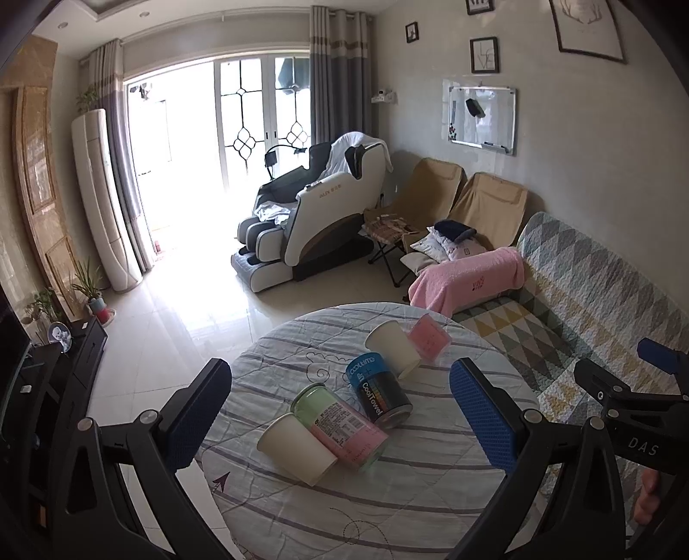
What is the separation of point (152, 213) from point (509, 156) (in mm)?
3420

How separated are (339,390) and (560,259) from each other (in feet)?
3.98

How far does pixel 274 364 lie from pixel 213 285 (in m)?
1.80

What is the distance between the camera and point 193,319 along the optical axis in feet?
5.45

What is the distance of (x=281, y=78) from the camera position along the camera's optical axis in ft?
7.02

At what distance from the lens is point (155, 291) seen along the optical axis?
1947 millimetres

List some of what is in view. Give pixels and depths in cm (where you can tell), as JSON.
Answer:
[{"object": "massage chair", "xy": [309, 215], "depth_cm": 174.6}, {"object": "pink cup", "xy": [428, 342], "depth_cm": 44.8}, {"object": "green-pink can", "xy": [339, 426], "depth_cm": 30.0}, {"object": "dark cabinet", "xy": [51, 387]}, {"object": "blue-black can", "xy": [379, 396], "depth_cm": 34.7}, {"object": "round table", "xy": [387, 508], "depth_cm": 24.6}]

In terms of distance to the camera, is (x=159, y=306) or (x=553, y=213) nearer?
(x=553, y=213)

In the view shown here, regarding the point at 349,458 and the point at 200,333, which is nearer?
the point at 349,458

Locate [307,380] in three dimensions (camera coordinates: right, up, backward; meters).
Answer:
(-0.054, -0.168, -0.437)

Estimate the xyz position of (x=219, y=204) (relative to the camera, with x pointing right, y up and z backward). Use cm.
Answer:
(-132.3, 87.7, -265.8)

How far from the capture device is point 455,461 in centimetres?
29.2

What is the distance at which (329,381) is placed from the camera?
0.43 meters

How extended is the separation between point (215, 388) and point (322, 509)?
0.960 feet

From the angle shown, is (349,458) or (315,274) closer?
(349,458)

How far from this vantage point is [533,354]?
85.6cm

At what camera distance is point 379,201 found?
2.24 m

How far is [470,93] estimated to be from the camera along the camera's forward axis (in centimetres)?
130.8
